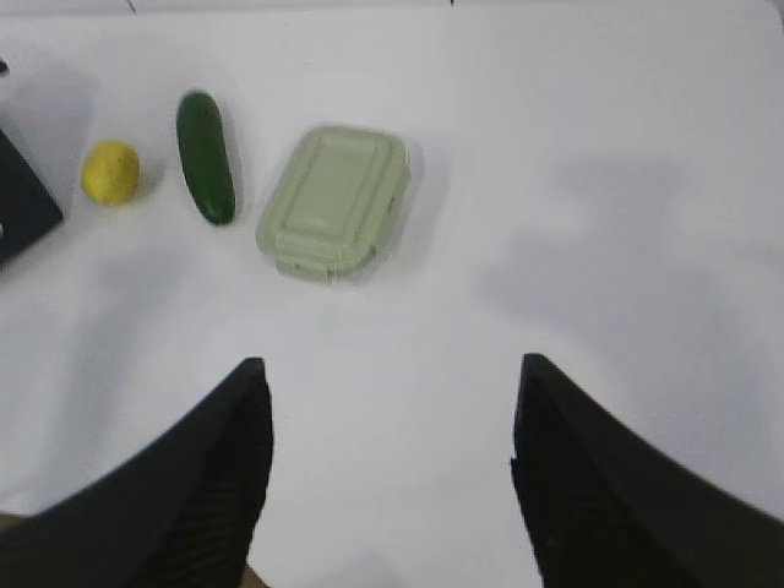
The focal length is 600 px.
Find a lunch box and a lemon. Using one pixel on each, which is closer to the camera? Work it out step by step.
Lunch box: pixel (333, 202), depth ≈ 49.2 cm
Lemon: pixel (112, 172), depth ≈ 57.1 cm
Depths: 49.2 < 57.1
Closer to the camera: lunch box
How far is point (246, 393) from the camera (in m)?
0.101
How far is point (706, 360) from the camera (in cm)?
44.4
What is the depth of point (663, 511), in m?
0.069
